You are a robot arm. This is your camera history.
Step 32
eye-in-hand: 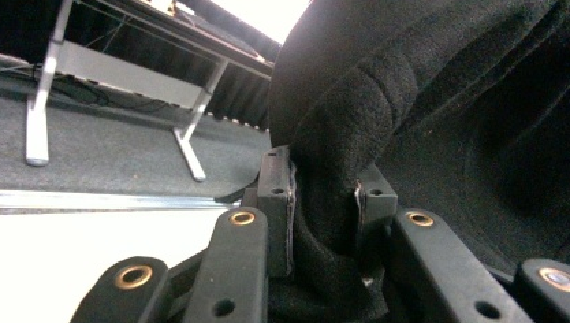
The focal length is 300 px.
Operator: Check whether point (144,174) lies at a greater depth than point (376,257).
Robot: yes
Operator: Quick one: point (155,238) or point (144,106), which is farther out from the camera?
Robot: point (144,106)
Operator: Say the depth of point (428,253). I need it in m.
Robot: 0.061 m
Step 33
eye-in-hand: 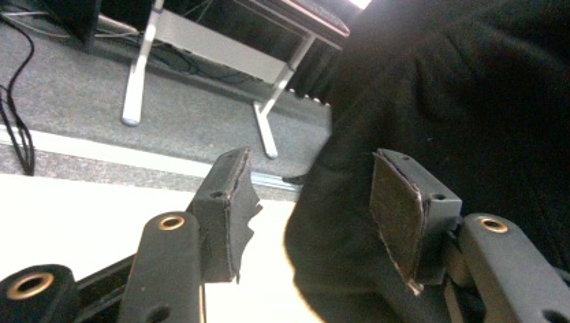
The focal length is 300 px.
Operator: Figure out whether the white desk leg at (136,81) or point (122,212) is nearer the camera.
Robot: point (122,212)
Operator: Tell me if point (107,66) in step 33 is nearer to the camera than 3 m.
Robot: yes
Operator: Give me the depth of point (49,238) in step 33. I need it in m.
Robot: 0.323 m
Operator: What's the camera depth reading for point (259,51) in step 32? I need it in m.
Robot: 1.575 m
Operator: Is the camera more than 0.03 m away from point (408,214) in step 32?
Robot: yes
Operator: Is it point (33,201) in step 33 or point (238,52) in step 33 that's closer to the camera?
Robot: point (33,201) in step 33
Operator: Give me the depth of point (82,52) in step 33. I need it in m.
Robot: 1.432 m
